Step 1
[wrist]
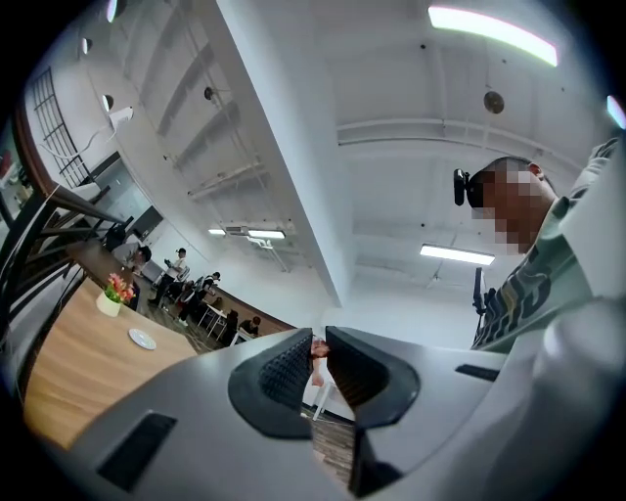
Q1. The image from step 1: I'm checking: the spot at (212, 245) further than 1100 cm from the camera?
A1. no

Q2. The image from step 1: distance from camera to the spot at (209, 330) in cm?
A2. 373

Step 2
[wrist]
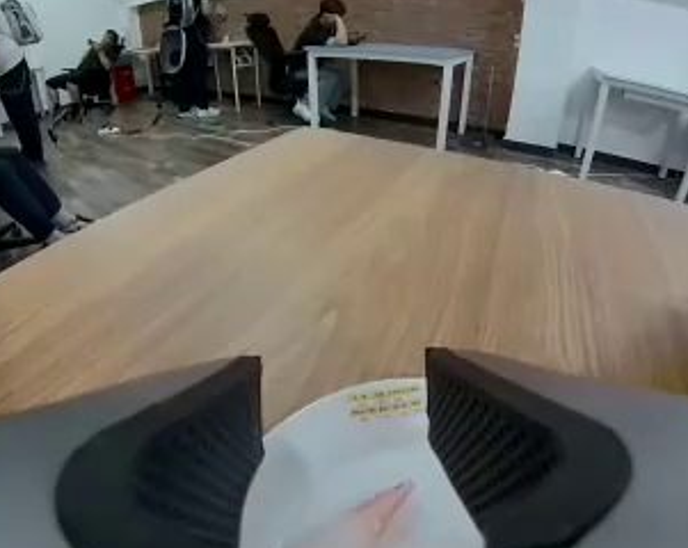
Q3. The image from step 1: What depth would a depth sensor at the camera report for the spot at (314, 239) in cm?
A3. 159

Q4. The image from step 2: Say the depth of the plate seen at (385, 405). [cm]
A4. 16

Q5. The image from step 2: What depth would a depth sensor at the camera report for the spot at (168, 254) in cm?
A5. 26

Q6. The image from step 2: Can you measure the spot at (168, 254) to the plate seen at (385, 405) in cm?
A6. 20

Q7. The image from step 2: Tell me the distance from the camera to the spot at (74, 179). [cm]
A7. 208

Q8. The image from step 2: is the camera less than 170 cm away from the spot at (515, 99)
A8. no

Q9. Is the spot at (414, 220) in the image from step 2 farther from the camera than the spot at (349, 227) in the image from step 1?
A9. no

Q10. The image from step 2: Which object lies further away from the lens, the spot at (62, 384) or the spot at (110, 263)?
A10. spot at (110, 263)

